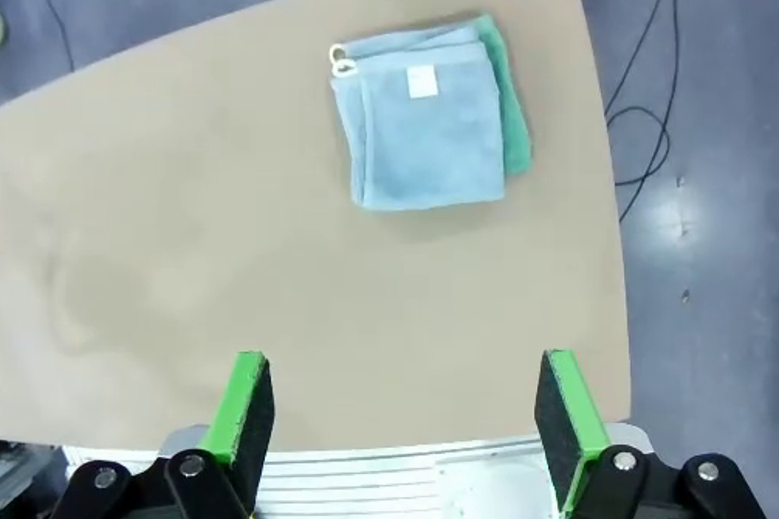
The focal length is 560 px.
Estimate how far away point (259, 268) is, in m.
0.712
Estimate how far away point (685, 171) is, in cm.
142.0
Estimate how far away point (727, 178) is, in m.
1.397
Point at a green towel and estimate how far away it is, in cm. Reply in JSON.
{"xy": [514, 127], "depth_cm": 59.6}
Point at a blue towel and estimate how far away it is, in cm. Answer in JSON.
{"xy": [418, 99], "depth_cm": 61.4}
